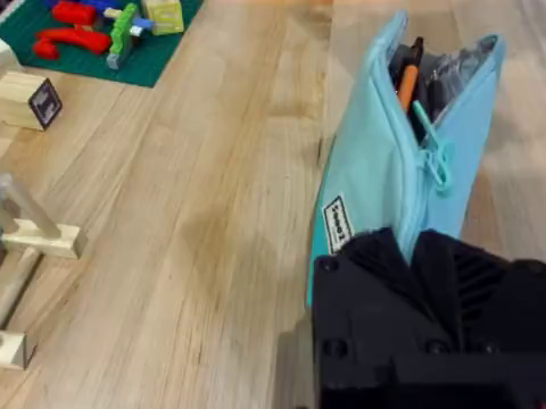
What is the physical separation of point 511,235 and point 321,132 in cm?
16.5

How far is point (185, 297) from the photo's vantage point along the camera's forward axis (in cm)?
25.8

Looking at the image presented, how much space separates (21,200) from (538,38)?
19.82 inches

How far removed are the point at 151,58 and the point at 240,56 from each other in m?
0.080

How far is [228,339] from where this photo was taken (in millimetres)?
243

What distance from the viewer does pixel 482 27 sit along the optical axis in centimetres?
44.1

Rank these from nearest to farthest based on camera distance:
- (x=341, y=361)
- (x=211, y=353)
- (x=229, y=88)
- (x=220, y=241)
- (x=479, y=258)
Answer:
(x=341, y=361), (x=479, y=258), (x=211, y=353), (x=220, y=241), (x=229, y=88)

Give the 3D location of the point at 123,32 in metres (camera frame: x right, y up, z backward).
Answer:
(-0.126, 0.146, -0.365)

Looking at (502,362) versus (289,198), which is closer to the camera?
(502,362)

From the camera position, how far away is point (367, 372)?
111 mm

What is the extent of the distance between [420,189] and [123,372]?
187mm

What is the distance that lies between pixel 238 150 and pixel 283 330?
0.480 feet

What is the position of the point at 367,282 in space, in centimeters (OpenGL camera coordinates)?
(3.5, -2.9, -15.2)

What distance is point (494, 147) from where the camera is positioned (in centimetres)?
33.8

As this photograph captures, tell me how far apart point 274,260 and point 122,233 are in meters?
0.103

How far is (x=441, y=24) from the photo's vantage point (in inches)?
17.34

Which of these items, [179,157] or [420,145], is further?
[179,157]

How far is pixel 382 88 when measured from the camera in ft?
0.680

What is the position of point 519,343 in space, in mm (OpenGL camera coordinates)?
(75, -42, -120)

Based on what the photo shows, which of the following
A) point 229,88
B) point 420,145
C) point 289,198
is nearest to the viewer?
point 420,145

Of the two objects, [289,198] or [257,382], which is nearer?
[257,382]

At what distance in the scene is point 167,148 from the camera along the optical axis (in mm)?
327

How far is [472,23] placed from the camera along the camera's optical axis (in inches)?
17.50
